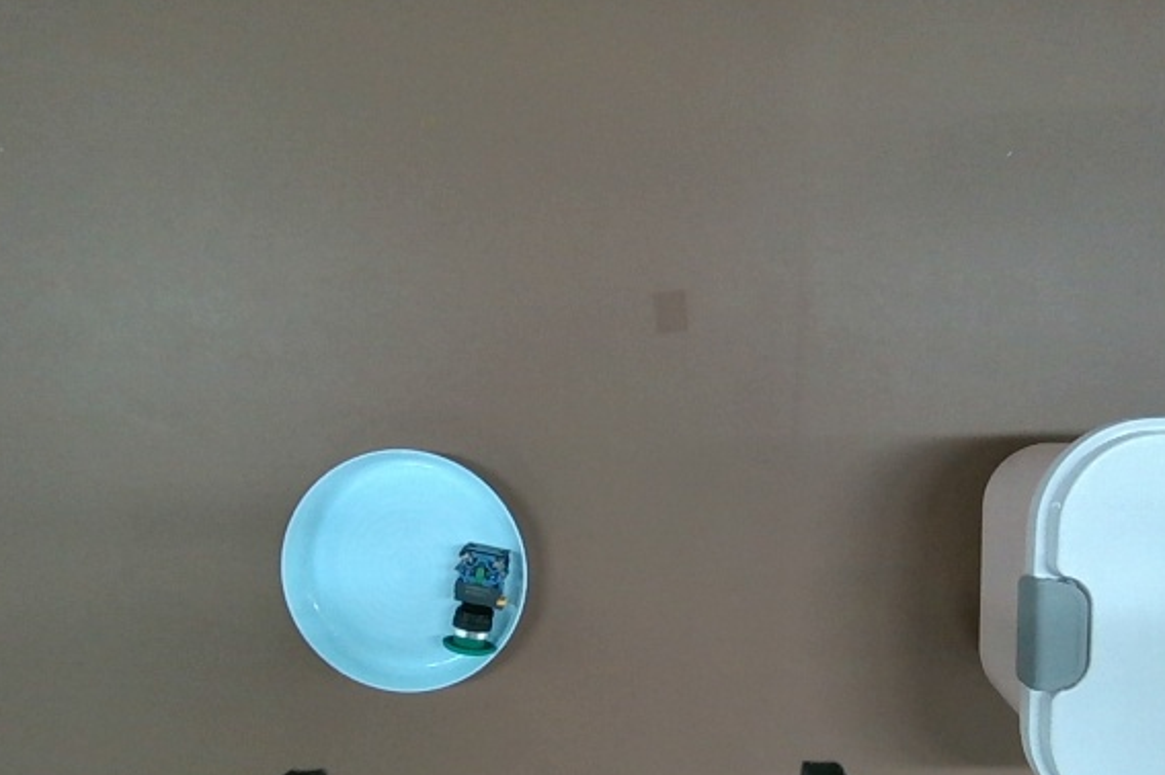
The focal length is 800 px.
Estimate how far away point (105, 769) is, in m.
0.635
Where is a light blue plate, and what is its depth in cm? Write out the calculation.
Pixel: (370, 570)
Endpoints: (282, 570), (526, 570)
Apparent size = 526 - 282 = 244 px
Physical size ~ 18.3 cm
Distance = focal length * physical size / apparent size = 800 * 18.3 / 244 = 60.0 cm
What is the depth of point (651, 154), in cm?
56.9
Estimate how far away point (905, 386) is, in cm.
58.1
